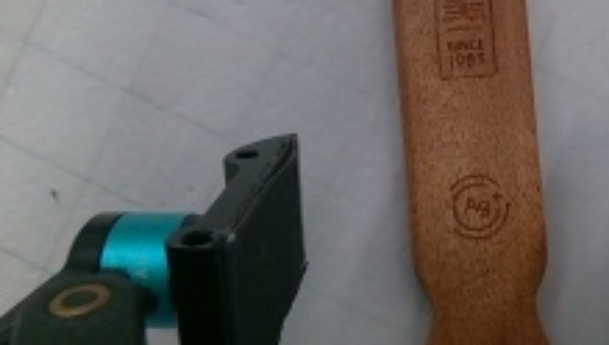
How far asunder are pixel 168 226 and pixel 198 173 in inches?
1.71

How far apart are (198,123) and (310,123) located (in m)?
0.022

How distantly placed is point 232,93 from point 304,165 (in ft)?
0.067

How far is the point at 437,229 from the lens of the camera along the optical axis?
108mm

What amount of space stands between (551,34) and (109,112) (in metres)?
0.090

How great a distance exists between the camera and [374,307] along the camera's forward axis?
0.391 ft

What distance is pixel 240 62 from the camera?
0.406 feet

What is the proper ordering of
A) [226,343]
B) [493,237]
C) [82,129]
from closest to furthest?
1. [226,343]
2. [493,237]
3. [82,129]

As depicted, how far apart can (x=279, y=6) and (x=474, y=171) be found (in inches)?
2.00

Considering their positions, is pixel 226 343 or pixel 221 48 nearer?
pixel 226 343

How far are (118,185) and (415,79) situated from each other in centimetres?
6.3

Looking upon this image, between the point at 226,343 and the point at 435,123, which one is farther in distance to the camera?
the point at 435,123

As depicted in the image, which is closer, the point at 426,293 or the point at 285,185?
the point at 285,185

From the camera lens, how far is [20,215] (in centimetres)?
13.2

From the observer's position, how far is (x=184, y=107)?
126mm

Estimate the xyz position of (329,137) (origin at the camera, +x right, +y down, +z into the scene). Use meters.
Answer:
(0.005, -0.007, 0.121)

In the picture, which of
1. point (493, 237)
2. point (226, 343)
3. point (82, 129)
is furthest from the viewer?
point (82, 129)

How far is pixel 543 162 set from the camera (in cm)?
11.3

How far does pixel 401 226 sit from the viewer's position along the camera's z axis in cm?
11.8

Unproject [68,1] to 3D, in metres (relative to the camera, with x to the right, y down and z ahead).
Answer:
(-0.047, -0.035, 0.130)

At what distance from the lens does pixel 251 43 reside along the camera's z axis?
0.405ft

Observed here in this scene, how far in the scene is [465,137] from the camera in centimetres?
10.7

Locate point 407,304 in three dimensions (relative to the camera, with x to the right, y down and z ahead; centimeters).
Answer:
(2.0, 2.6, 11.8)
